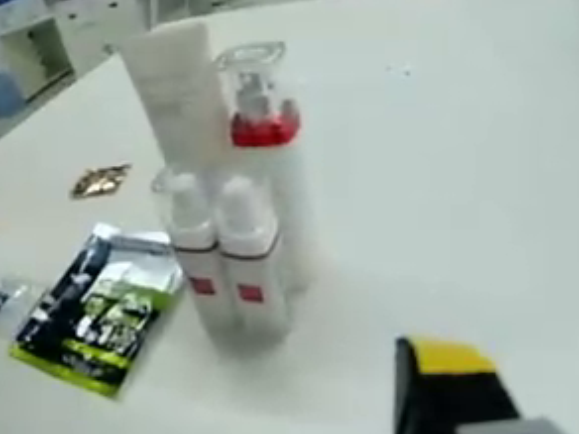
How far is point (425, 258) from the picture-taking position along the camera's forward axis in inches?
11.89

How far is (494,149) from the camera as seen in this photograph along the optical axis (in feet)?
1.273

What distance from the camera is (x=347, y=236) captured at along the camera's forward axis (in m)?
0.332

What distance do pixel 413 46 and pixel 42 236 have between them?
0.613 metres

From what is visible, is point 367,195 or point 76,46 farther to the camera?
point 76,46

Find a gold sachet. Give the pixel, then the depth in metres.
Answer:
[102,179], 0.456 metres

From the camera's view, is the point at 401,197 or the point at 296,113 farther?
the point at 401,197

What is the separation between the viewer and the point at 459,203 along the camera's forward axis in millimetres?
339

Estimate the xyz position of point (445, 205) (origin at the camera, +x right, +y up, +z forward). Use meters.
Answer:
(0.136, 0.006, 0.342)

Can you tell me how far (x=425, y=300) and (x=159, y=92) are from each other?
219 mm

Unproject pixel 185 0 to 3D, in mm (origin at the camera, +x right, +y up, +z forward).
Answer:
(-504, 1153, 1956)

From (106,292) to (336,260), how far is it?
182 mm

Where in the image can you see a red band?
(262,127)

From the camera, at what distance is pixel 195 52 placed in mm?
211

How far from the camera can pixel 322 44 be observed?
2.316 ft

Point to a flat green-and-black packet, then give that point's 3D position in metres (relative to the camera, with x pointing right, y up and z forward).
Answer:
(100, 310), at (-0.141, -0.076, 0.293)

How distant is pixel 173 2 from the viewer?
1.862 meters

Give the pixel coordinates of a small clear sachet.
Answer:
[4, 296]

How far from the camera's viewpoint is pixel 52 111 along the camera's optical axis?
694 millimetres

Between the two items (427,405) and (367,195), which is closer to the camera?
(427,405)

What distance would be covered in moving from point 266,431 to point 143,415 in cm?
7.7

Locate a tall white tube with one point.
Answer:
(173, 94)
